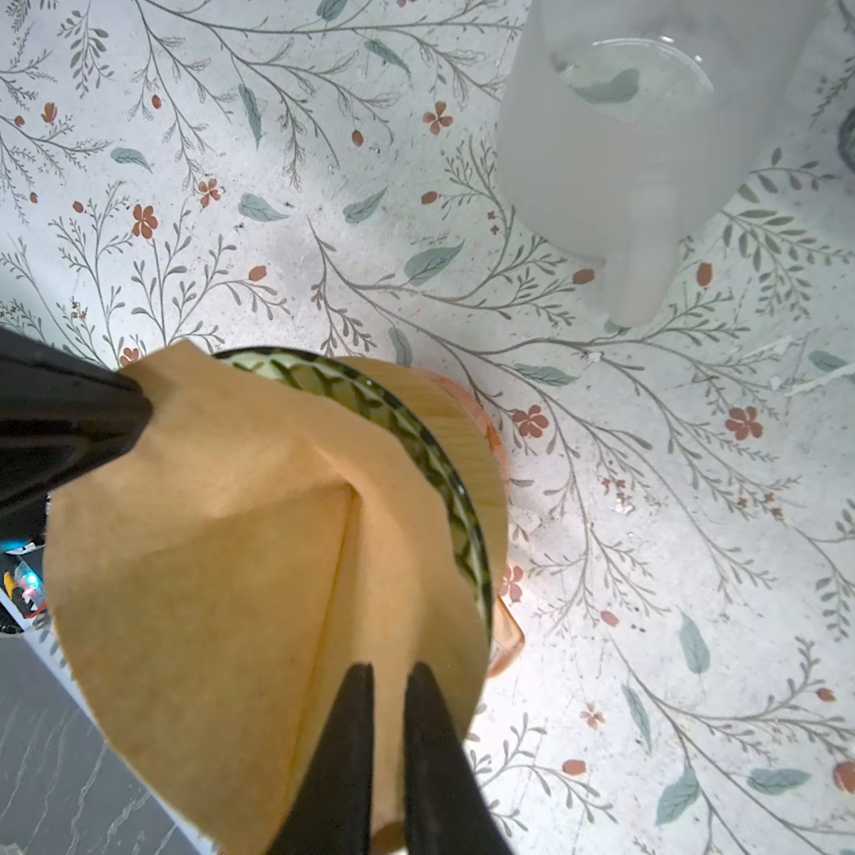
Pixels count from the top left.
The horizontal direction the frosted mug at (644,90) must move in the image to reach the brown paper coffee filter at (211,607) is left.
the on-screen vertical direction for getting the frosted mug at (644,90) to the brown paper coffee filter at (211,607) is down
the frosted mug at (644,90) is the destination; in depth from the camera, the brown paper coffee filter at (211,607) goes farther
